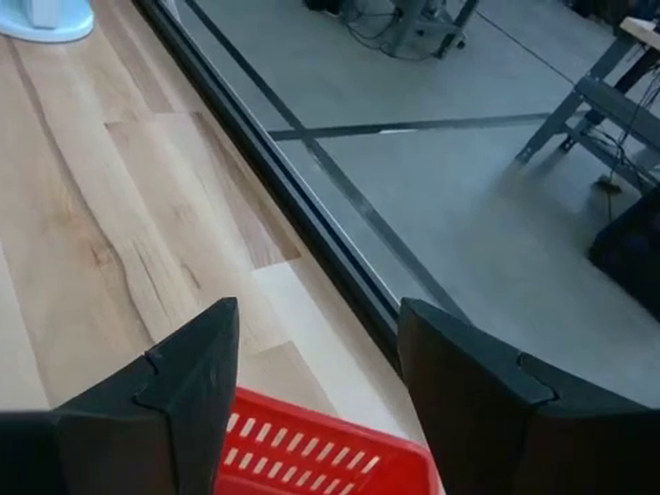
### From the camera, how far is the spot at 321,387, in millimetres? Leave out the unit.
257

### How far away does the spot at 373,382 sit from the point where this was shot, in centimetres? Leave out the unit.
27.4

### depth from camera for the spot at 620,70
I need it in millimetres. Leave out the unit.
2524

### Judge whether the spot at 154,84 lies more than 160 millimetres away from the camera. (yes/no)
Yes.

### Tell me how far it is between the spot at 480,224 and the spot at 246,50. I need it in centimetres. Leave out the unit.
151.5

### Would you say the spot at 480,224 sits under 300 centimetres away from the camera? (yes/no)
Yes.

